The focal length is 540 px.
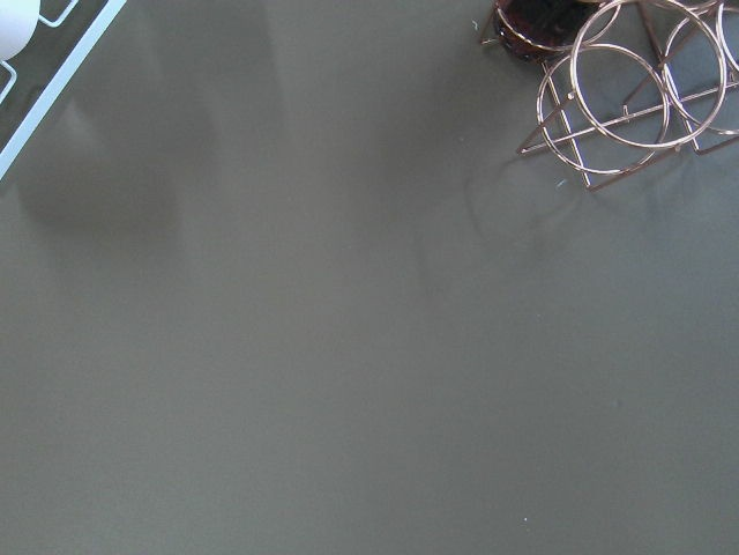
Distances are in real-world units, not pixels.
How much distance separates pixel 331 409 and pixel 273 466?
6.0 centimetres

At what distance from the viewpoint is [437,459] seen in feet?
1.312

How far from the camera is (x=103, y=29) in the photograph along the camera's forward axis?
40.8 cm

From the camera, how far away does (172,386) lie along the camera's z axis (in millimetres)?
400

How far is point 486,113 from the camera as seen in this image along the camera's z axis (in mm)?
412

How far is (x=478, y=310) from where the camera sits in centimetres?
40.5

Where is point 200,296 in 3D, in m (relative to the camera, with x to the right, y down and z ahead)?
(-0.127, 0.012, 0.403)

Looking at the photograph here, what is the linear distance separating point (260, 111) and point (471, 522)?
347 millimetres

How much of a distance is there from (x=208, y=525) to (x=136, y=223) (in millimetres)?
230

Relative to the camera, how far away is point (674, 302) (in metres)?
0.408

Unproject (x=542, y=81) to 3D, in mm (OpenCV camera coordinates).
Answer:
(133, -153, 414)

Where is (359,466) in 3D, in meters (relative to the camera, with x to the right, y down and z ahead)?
(-0.008, 0.138, 0.399)

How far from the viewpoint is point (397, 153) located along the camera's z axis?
0.410 m

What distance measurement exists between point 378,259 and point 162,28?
243mm

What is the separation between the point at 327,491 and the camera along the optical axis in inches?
15.66

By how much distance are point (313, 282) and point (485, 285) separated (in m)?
0.130

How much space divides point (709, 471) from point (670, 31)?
0.339m

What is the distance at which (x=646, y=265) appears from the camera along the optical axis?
0.409 metres
